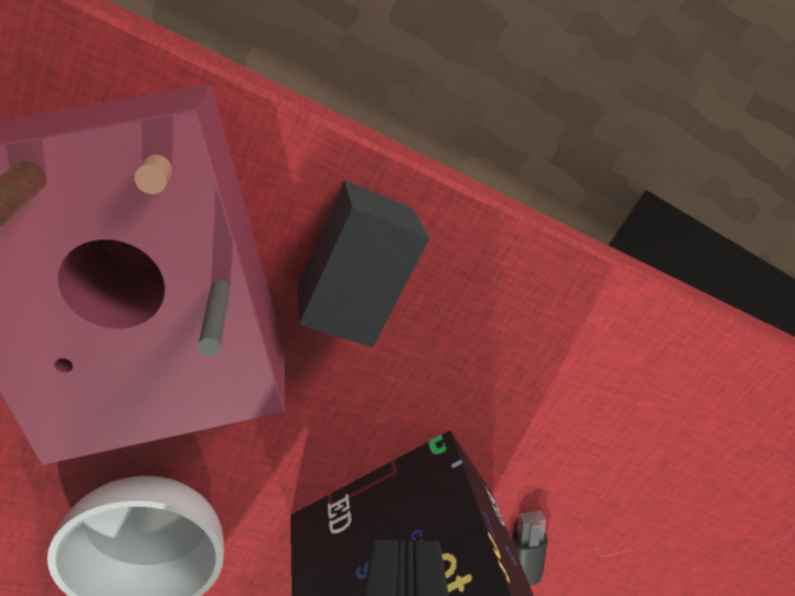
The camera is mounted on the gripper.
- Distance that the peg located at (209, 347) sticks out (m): 0.033 m
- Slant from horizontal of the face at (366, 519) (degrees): 90°
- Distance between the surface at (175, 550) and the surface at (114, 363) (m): 0.130 m
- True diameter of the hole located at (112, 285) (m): 0.029 m
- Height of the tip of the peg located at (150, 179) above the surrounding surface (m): 0.010 m
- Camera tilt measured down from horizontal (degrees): 61°
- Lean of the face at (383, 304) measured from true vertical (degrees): 90°
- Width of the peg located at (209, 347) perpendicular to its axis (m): 0.005 m
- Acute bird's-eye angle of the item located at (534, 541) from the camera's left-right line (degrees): 89°
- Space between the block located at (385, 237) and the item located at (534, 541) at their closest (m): 0.144 m
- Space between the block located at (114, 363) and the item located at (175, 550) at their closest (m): 0.038 m
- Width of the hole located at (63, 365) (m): 0.005 m
